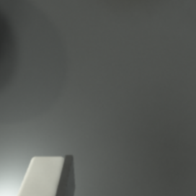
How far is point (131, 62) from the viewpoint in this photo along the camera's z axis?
0.21m

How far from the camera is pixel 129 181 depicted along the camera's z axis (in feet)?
0.83

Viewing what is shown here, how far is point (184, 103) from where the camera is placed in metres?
0.22

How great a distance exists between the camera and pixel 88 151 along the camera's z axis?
0.793 feet

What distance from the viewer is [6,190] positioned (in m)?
0.26

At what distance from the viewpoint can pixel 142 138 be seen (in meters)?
0.23

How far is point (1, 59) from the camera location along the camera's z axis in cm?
21.3

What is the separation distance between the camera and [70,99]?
22.3cm

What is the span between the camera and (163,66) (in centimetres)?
20.7
